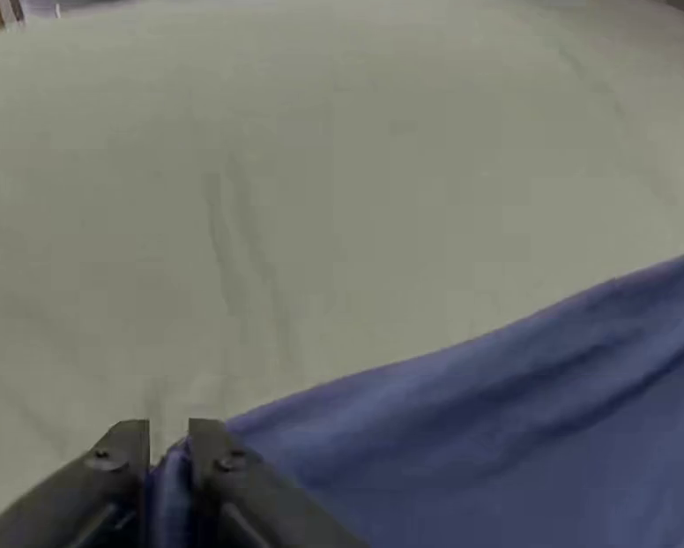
(1) So which is further, the point at 41,469 or the point at 92,237?
Solution: The point at 92,237.
(2) What's the z-distance of the point at 328,115 from the camera? I need it in inches. Roughly is fine.
Solution: ~19 inches.
(3) Looking at this photo, would you say the point at 427,328 is nearer to the camera than the point at 182,100? Reply YES or NO.
Solution: YES.
(4) Measure how far the point at 413,8 and the point at 92,237 are from each other. I need it in inches. Roughly is fine.
Solution: ~26 inches.
